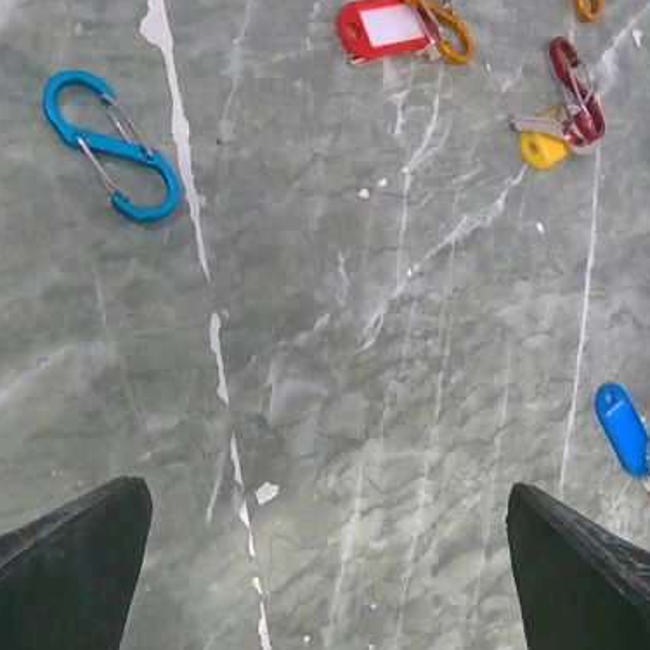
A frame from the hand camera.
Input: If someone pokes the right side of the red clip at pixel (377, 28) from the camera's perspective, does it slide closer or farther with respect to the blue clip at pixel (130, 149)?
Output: closer
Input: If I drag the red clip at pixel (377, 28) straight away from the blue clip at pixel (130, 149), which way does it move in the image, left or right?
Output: right
